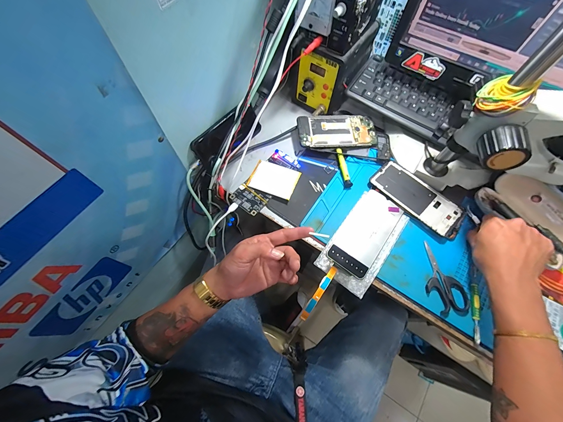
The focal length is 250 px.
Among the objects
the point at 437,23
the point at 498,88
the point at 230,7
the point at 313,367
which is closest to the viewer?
the point at 498,88

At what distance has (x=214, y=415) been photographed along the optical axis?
1.125 ft

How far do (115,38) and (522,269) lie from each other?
1.802 ft

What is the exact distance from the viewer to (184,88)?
37.7 cm

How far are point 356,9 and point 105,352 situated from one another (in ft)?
2.011

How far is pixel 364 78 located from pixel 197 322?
0.556m

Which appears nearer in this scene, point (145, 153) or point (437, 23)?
point (145, 153)

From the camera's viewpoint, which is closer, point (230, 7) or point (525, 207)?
point (230, 7)

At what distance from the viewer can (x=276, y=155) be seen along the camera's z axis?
1.626 ft

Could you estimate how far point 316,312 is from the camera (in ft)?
3.463

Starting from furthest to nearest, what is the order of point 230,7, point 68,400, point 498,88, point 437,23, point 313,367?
1. point 313,367
2. point 437,23
3. point 230,7
4. point 498,88
5. point 68,400

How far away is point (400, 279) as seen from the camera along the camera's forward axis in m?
0.406

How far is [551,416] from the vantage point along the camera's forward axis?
245 mm

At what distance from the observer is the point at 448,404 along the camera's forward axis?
86.4cm

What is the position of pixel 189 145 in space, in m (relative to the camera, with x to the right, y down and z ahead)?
(-0.160, -0.115, 0.430)

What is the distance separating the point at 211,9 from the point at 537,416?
608 millimetres

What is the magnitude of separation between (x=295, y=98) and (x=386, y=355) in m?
0.582

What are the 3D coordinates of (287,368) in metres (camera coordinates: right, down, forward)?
(0.013, 0.313, 0.490)

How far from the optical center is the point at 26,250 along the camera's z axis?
0.284m

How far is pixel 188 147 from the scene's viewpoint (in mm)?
430

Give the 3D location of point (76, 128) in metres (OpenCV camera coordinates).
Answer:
(-0.209, -0.084, 0.252)

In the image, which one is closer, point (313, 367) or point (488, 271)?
point (488, 271)

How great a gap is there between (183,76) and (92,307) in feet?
1.362
